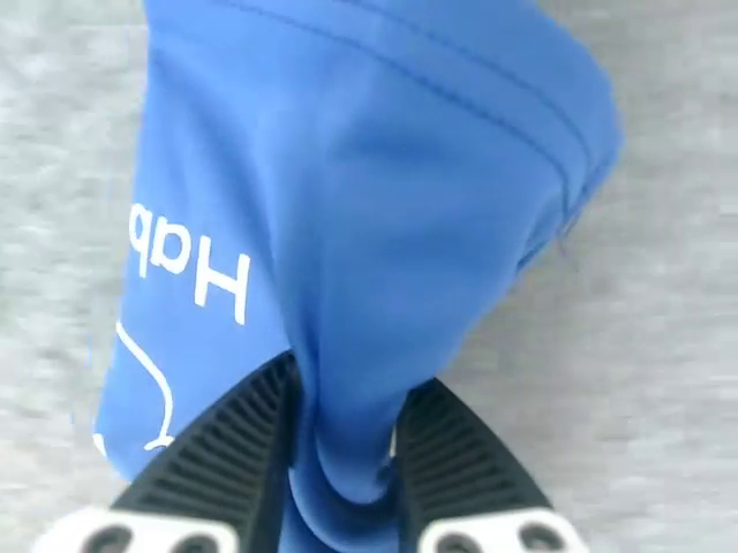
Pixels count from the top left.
> Depth reading at the surface at column 66, row 47? Answer in a sentence.
Relative to the camera, the surface at column 66, row 47 sits at a depth of 15.7 centimetres.
> What's the range from the camera to the surface at column 93, row 236? Answer in a sentence.
The z-distance from the camera to the surface at column 93, row 236 is 17.7 centimetres.
> Looking at this photo, is the surface at column 134, row 211 farther from the camera than the surface at column 574, row 451? Answer yes or no.
No
> What depth would a depth sensor at the camera report for the surface at column 239, row 492? Answer in a sentence.
The camera is separated from the surface at column 239, row 492 by 8.4 centimetres.
> If I drew a straight line from the surface at column 239, row 492 to the surface at column 683, row 320, how long would it be? Answer in a sentence.
Measured in 3D, the distance from the surface at column 239, row 492 to the surface at column 683, row 320 is 16.1 centimetres.
> How far is the surface at column 697, row 324 from the surface at column 66, row 47? Answer in a sentence.
The surface at column 697, row 324 and the surface at column 66, row 47 are 22.1 centimetres apart.
